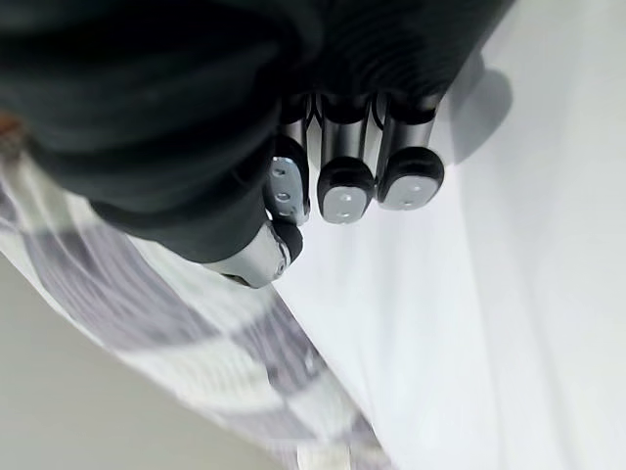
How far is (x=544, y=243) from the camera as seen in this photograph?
0.136m

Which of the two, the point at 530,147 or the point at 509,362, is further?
the point at 509,362

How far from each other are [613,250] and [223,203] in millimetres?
157

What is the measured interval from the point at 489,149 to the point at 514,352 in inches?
4.98

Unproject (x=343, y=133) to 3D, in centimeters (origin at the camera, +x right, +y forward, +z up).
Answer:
(1.2, 9.2, 3.5)

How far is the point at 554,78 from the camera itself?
100 mm

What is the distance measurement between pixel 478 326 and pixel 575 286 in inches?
2.19

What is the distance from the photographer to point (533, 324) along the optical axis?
0.530ft

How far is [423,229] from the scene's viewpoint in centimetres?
16.1

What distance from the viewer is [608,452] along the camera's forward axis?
0.579 ft

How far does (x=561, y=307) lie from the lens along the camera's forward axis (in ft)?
0.484

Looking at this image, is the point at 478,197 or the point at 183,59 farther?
the point at 478,197

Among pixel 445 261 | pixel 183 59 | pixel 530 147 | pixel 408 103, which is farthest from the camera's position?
pixel 445 261

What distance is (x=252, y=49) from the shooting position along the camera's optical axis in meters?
0.049

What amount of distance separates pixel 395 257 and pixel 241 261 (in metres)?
0.116

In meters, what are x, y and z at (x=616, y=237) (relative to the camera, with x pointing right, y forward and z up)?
(0.126, 0.118, 0.004)

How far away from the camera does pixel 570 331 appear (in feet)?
0.497

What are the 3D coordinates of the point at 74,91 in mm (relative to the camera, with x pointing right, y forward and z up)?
(-32, 41, 22)

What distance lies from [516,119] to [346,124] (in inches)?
2.94

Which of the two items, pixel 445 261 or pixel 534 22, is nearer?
pixel 534 22

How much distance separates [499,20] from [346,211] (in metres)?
0.082

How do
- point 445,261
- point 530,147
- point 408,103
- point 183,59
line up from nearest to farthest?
1. point 183,59
2. point 408,103
3. point 530,147
4. point 445,261

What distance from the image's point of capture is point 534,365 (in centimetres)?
17.6
